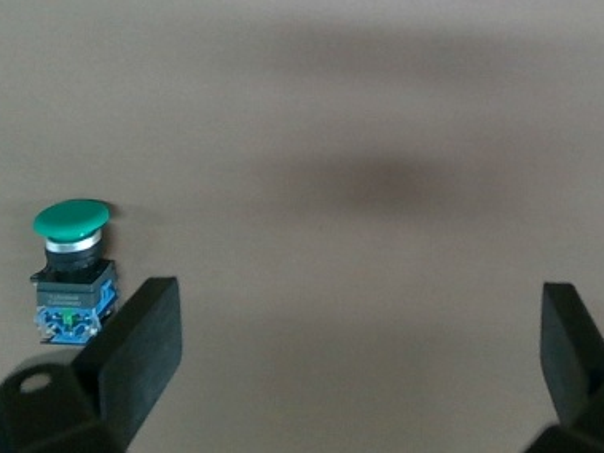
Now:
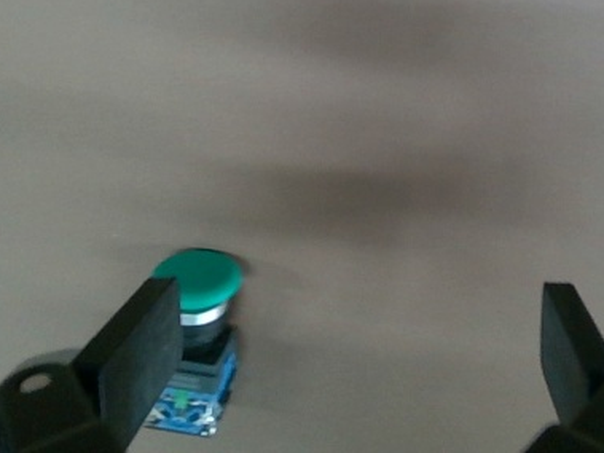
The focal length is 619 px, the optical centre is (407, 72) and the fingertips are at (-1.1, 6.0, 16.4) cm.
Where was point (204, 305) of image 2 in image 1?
[75, 236]
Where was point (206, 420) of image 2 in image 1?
[90, 332]
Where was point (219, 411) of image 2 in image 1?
[100, 324]
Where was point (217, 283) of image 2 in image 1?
[83, 219]
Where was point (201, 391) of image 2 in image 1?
[82, 307]
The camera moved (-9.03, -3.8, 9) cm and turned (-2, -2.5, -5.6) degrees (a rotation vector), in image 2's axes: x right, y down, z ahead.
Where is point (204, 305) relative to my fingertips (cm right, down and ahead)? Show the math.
Same point in image 1: (75, 236)
Lens distortion: small
Corrected for the turn = (75, 236) rotated by (2, 2.5, 5.6) degrees = (98, 179)
Shift in y = 179 − 305 = -126 px
Pixels from centre = 179 − 72 = 107 px
Depth = (focal length × move down − pixels from centre × move ahead) ÷ shift = (619 × (-3.8) − 107 × 9) ÷ (-126) = (-2352.2 − 963) ÷ (-126) = -3315.2 ÷ (-126) = 26.3 cm
Right of the camera = (x − centre x) × depth ÷ focal length = (204 − 407) × 26.3 ÷ 619 = -8.6 cm
Down from the camera = (y − centre y) × depth ÷ focal length = (305 − 72) × 26.3 ÷ 619 = 9.9 cm
Offset = (right, down, depth) − fingertips = (-8.6, 9.9, 26.3) − (-1.1, 6.0, 16.4) = (-7.5, 3.9, 9.9) cm
Would closing now pinch that exact spot? no
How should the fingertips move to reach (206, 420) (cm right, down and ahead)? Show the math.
Same point in image 1: (90, 332)
Lens distortion: small
Corrected for the turn = (90, 332) rotated by (2, 2.5, 5.6) degrees = (105, 272)
Shift in y = 272 − 420 = -148 px
Pixels from centre = 272 − 72 = 200 px
Depth = (focal length × move down − pixels from centre × move ahead) ÷ shift = (619 × (-3.8) − 200 × 9) ÷ (-148) = (-2352.2 − 1800) ÷ (-148) = -4152.2 ÷ (-148) = 28.1 cm
Right of the camera ≈ -9.2 cm
Down from the camera ≈ 16.0 cm
Offset = (right, down, depth) − fingertips = (-9.2, 16.0, 28.1) − (-1.1, 6.0, 16.4) = (-8.1, 10.0, 11.7) cm
Would closing now pinch that exact spot? no
